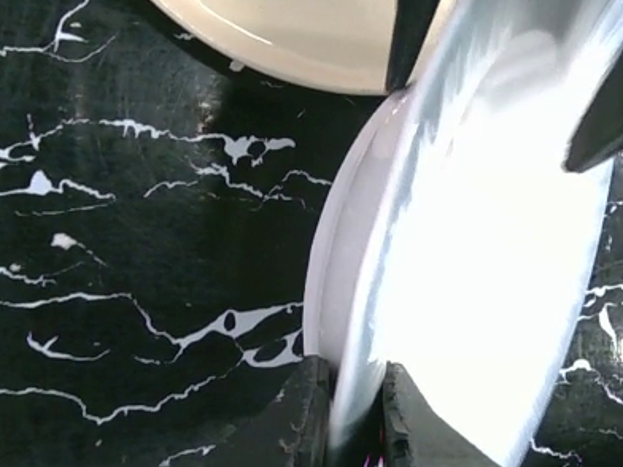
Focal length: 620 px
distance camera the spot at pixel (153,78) 9.3 inches, roughly.
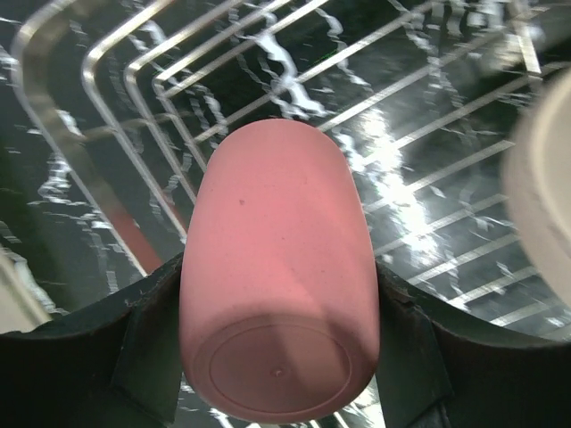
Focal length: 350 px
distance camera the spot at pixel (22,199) 9.9 inches, roughly.
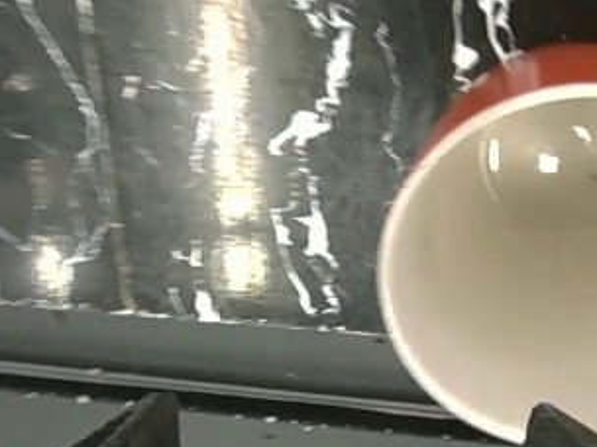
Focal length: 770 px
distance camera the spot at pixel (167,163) 11.2 inches, roughly.
